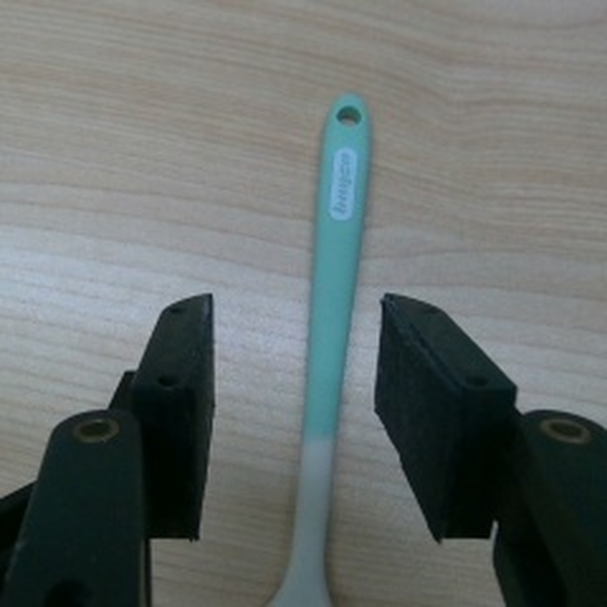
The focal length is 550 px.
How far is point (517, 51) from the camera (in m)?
0.19
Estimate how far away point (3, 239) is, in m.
0.18
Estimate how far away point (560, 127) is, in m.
0.18
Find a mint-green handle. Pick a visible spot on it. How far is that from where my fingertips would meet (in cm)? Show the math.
Where the fingertips would meet: pixel (295, 335), depth ≈ 11.2 cm
Mint-green handle: pixel (347, 130), depth ≈ 17.5 cm
Ahead = object depth − fingertip depth = 17.5 − 11.2 = 6.3 cm
Right of the fingertips ≈ 2.2 cm
Down from the fingertips ≈ -6.2 cm
Straight-line distance = √(ahead² + right² + down²) = √(6.3² + 2.2² + (-6.2)²) = 9.1 cm
